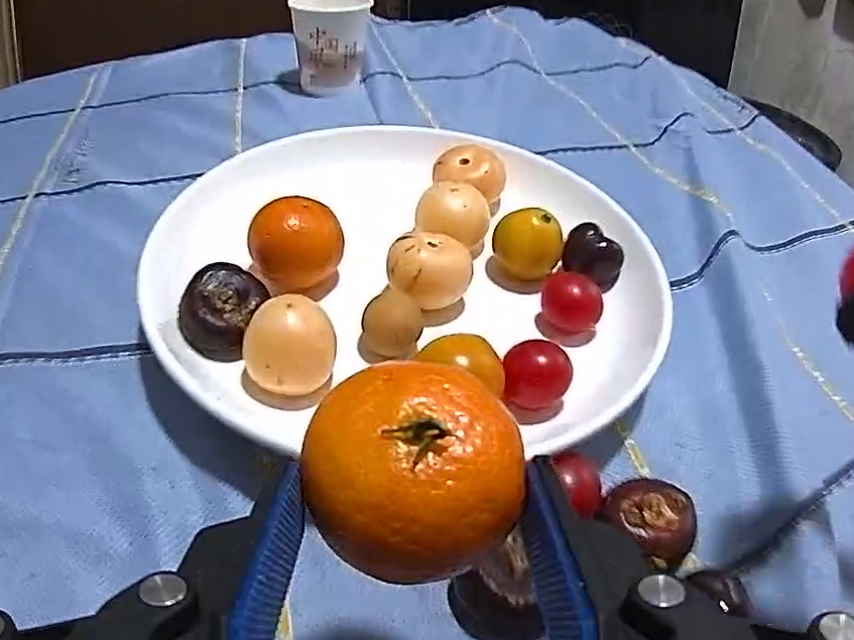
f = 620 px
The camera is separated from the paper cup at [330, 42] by 477 mm.
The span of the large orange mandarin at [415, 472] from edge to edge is 41 mm.
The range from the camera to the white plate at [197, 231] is 311 mm.
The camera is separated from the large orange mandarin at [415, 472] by 103 mm.
